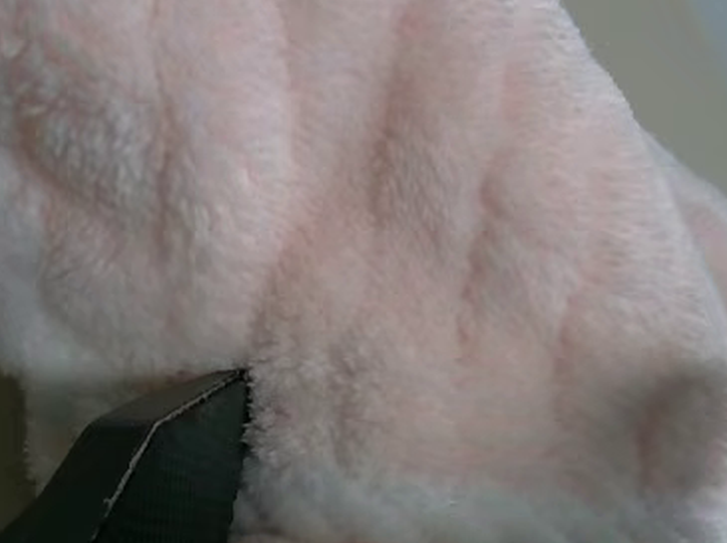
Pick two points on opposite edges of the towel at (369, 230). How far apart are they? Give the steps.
True size: about 8.3 cm
Edge pixels: (20, 381), (633, 118)
Size in the image = sqrt((633 - 20)^2 + (381 - 118)^2) = 667 px
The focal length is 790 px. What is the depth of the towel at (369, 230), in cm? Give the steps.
Depth = focal length * true size / size in the image = 790 * 8.3 / 667 = 9.8 cm
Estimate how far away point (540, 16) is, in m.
0.100
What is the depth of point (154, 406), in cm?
7.8
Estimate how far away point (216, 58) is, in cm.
8.9
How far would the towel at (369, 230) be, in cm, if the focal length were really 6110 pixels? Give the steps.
Depth = focal length * true size / size in the image = 6110 * 8.3 / 667 = 76.0 cm
